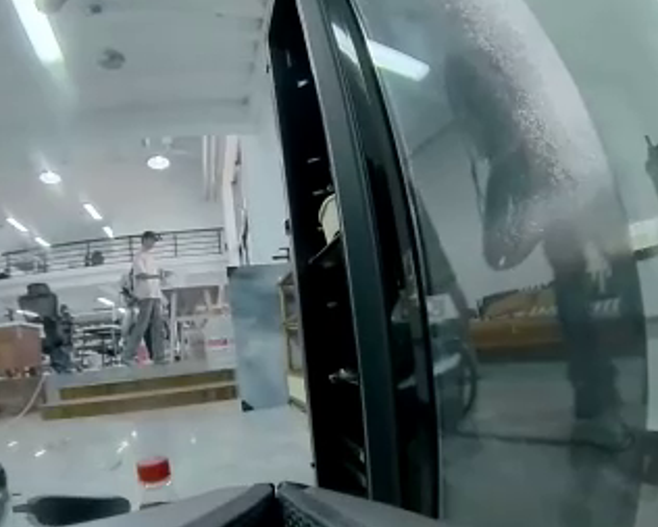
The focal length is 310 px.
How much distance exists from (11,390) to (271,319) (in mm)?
2459

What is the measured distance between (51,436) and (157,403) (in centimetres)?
76.1

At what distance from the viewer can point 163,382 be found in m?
2.082

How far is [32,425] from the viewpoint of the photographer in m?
1.289

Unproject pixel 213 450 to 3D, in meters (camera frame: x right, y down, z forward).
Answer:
(-0.398, 0.657, 0.927)

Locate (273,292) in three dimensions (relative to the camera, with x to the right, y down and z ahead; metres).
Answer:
(-0.307, 0.160, 1.737)

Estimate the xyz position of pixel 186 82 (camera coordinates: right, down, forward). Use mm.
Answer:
(-1325, -1848, 2787)

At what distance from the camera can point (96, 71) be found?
2.256 meters

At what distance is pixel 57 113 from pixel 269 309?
3142 millimetres

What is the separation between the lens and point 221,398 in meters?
1.956

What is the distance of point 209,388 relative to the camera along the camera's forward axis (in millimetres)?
1973

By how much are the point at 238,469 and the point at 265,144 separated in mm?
2955

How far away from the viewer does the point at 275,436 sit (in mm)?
1063

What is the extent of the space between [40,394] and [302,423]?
7.930ft

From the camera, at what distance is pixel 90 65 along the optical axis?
2167mm

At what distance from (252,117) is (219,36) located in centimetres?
97.6

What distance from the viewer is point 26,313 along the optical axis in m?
2.632

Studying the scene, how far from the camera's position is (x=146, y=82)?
260.7 centimetres
